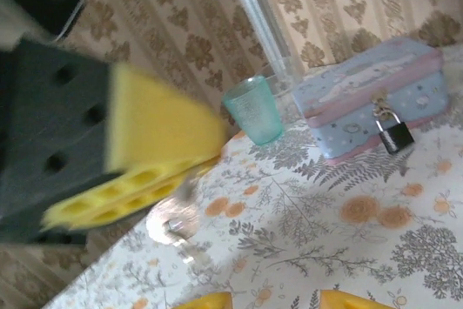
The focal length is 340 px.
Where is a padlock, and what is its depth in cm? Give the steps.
Pixel: (396, 138)
Opposite edges: (380, 137), (405, 125)
Span in the image = sqrt((405 - 380)^2 + (137 - 125)^2) = 28 px
Physical span: about 3.1 cm
Depth = focal length * physical span / span in the image = 340 * 3.1 / 28 = 37.6 cm
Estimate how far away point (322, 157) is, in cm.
46.8
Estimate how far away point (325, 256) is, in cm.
32.8
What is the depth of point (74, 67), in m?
0.104
